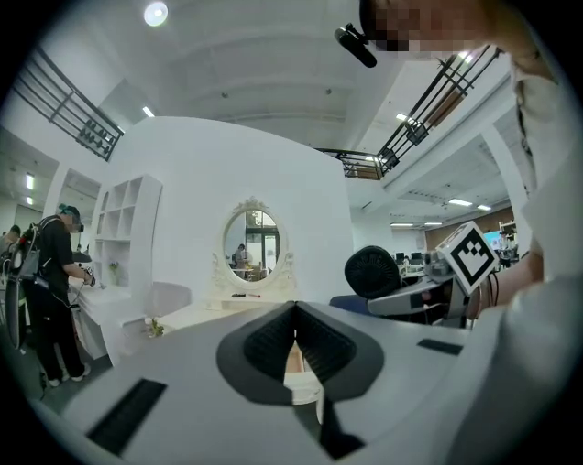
Query: So how far away from us is the spot at 246,275 in this picture? Don't use digits.
Result: One hundred two centimetres
Query: Which one is more distant from the lens: the spot at 333,250 or the spot at 401,142?
Result: The spot at 401,142
Query: How far into the scene is the spot at 404,159, counting from the camera? Don't use digits.
Result: Two hundred seven centimetres
Query: The spot at 278,268 further away than the spot at 402,221?
Result: No
